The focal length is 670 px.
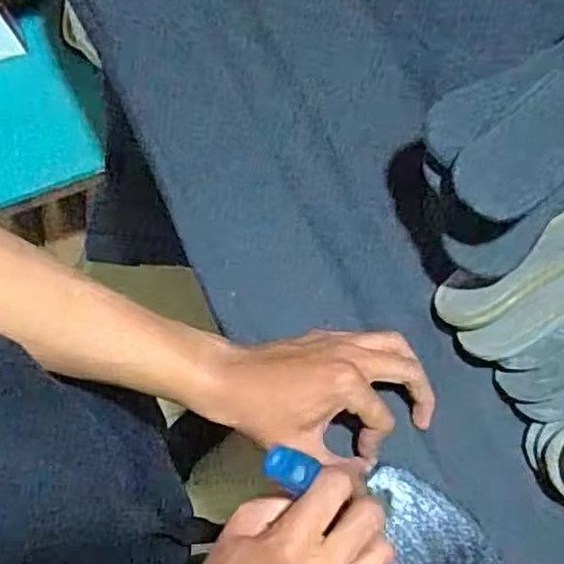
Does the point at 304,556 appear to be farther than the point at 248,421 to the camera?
No

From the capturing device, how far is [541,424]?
0.461 meters

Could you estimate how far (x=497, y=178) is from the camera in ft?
1.347

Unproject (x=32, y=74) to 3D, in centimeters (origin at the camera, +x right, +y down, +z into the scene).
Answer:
(-33.2, -27.5, 92.7)

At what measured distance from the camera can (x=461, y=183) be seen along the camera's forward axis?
418 millimetres

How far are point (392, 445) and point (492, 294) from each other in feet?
0.423

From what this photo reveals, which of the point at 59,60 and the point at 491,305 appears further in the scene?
the point at 59,60

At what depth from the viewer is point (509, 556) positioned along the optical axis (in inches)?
17.62

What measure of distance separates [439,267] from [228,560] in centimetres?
27.1

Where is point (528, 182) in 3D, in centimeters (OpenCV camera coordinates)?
(14.7, -5.8, 40.3)

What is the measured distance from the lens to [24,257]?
0.396 meters

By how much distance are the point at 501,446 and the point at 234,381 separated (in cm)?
20.1

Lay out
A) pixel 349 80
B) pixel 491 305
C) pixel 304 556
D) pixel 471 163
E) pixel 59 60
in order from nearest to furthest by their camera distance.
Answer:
pixel 304 556
pixel 471 163
pixel 491 305
pixel 349 80
pixel 59 60

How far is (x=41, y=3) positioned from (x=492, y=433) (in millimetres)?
791

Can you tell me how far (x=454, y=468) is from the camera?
47.9 cm

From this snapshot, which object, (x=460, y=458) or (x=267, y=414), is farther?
(x=460, y=458)

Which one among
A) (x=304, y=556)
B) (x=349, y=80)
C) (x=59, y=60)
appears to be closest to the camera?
(x=304, y=556)

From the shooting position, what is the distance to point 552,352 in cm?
45.8

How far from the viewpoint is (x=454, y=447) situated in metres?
0.486

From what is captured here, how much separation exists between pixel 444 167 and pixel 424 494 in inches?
8.84

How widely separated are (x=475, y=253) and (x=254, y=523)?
229 millimetres

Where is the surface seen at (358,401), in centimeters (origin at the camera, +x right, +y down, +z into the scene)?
(5.0, 7.7, 42.7)

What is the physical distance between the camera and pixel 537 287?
18.56 inches
